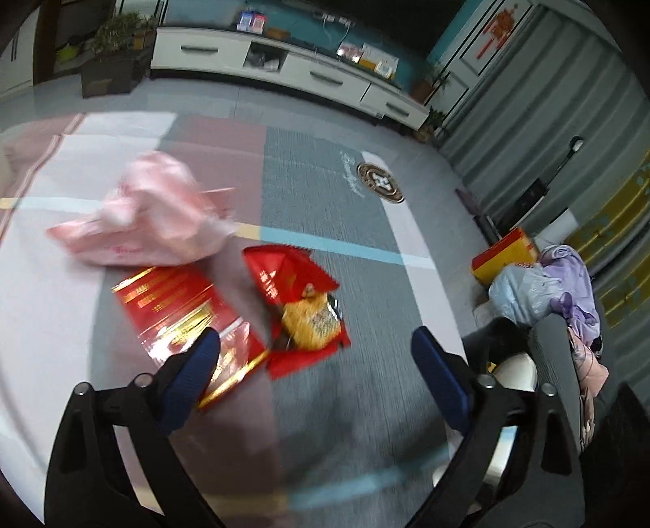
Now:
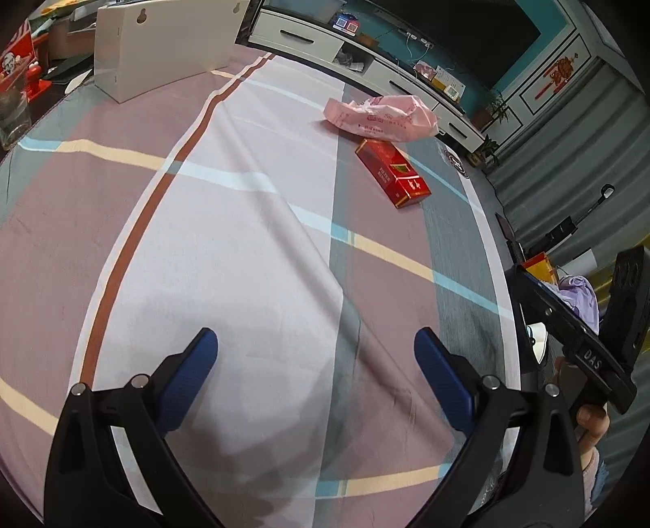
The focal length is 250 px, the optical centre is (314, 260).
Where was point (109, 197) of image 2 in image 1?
out of view
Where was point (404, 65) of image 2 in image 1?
[324, 51]
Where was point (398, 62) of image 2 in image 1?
[316, 49]
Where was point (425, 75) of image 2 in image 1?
[350, 58]
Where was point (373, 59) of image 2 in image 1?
[286, 53]
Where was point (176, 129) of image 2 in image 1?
out of view
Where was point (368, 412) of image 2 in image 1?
out of view
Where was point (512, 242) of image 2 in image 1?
[479, 217]
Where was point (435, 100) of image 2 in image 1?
[366, 82]
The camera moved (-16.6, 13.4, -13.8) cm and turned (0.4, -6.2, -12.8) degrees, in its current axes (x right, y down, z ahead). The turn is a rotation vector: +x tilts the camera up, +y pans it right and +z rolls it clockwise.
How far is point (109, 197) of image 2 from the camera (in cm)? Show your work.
Match in image 1: out of view, so can't triangulate
Estimated depth: about 13.3 cm
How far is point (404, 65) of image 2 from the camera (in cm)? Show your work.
Match in image 1: (324, 51)
Lens distortion: too large to triangulate
Estimated depth: about 134.7 cm
